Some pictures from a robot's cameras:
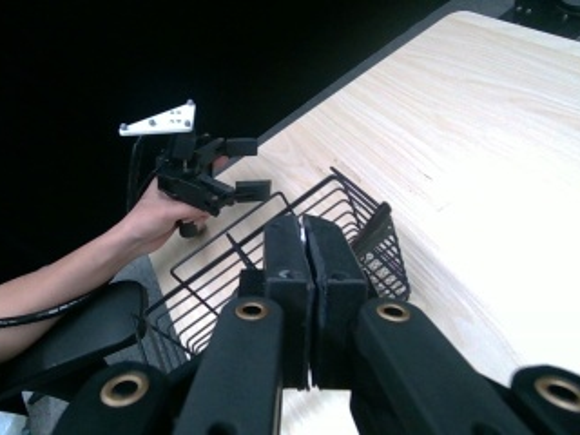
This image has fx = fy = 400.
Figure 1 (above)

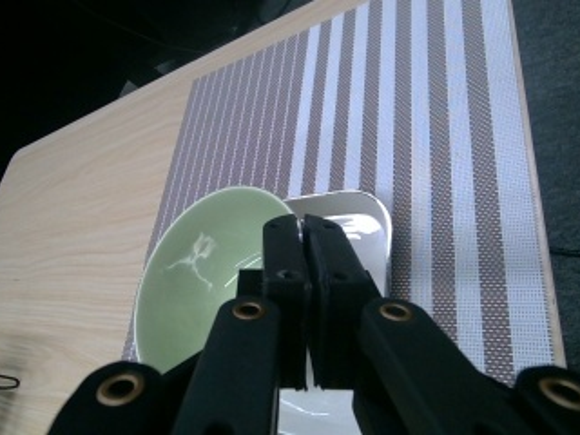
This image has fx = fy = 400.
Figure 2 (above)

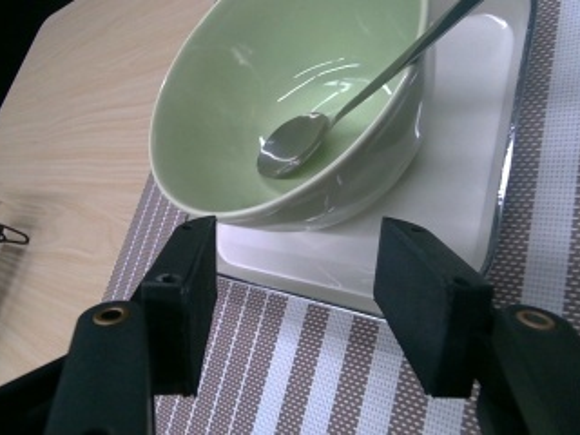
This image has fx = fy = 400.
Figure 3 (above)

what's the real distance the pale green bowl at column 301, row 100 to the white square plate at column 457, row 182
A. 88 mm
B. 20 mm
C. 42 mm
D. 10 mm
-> A
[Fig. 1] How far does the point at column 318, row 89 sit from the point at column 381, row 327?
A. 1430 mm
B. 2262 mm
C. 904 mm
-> A
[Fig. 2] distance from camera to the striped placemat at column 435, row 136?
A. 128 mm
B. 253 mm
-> B
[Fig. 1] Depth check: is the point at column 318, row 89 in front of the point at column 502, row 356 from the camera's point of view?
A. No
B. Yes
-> A
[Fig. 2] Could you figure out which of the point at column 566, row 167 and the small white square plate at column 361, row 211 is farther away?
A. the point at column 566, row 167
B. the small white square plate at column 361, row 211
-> A
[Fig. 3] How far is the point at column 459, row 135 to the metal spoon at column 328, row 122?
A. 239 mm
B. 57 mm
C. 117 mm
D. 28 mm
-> B
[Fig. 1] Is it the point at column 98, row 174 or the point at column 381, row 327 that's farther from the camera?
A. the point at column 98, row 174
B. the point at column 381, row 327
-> A
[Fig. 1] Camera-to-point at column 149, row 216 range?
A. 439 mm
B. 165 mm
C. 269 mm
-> A
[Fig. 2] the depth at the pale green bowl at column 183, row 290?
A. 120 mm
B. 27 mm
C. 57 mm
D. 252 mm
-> D
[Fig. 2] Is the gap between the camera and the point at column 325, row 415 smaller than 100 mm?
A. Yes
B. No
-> B
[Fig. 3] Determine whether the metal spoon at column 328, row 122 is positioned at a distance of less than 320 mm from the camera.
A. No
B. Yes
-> B
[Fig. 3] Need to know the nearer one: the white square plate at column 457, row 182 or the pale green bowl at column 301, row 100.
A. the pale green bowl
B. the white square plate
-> B
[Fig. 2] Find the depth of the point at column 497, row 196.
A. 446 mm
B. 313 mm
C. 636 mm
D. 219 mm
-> D
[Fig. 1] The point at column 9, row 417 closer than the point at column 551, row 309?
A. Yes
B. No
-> B
